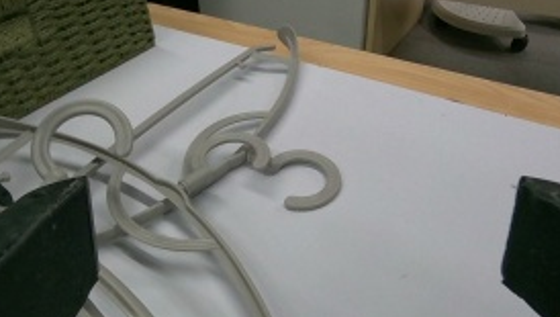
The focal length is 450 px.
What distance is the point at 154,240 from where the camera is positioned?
308mm

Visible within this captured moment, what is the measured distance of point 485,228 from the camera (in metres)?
0.319

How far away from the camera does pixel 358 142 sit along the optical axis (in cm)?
39.8

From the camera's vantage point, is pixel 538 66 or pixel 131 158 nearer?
pixel 131 158

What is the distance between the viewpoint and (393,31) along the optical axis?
1.727 meters

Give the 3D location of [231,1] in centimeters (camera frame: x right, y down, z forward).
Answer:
(-19.1, -62.0, 175.1)

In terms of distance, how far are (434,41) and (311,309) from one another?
5.761ft

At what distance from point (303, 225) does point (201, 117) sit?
0.173 metres

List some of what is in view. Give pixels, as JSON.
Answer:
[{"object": "hanger hooks", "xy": [276, 160]}]

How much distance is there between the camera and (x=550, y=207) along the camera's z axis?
8.2 cm

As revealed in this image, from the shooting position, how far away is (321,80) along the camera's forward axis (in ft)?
1.585

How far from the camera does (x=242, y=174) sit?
0.371 metres

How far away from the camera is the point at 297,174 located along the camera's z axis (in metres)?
0.369

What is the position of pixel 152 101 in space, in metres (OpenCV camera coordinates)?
(-0.136, -0.061, 0.469)

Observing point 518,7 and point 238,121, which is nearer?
point 238,121

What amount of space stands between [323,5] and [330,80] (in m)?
1.188

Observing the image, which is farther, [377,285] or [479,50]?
[479,50]
